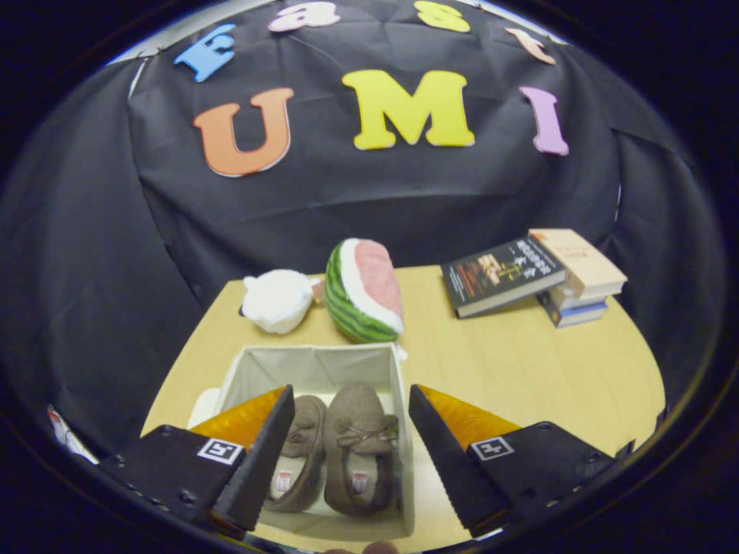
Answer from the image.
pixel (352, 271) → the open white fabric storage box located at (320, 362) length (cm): 21.3
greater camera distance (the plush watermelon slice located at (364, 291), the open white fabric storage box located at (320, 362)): plush watermelon slice
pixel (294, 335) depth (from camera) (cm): 49.9
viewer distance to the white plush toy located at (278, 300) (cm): 45.5
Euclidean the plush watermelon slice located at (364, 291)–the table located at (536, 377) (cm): 36.2
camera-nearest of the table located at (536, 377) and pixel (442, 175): table located at (536, 377)
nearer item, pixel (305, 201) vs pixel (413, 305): pixel (413, 305)
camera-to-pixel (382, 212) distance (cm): 69.6
